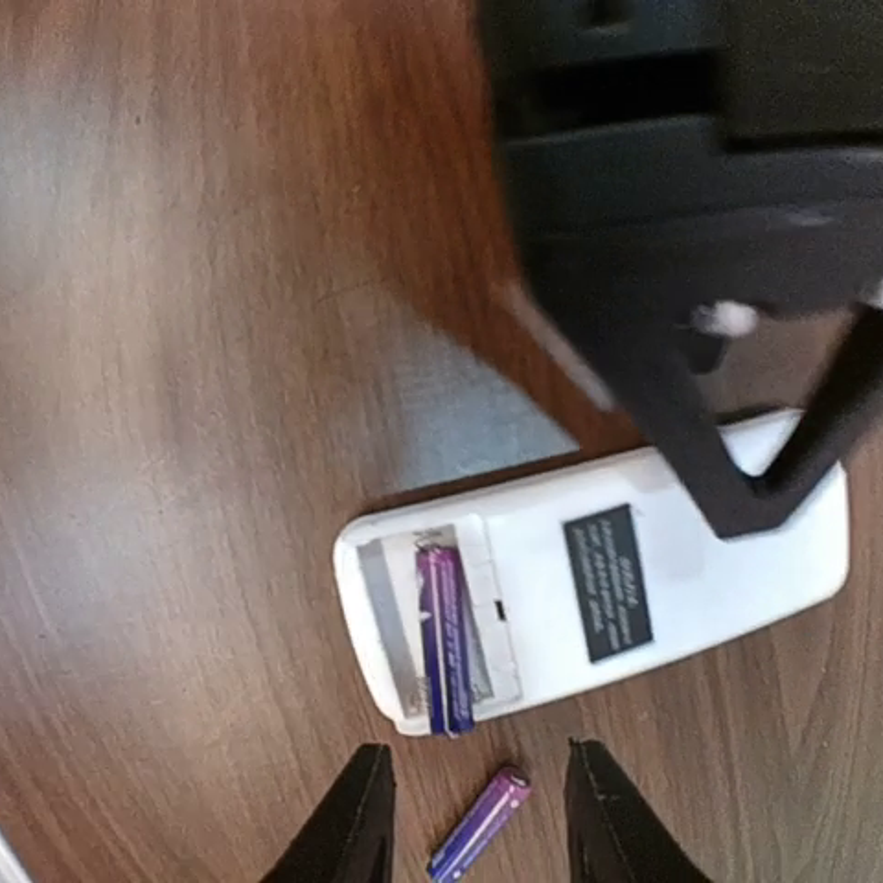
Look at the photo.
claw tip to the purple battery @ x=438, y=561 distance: 0.051 m
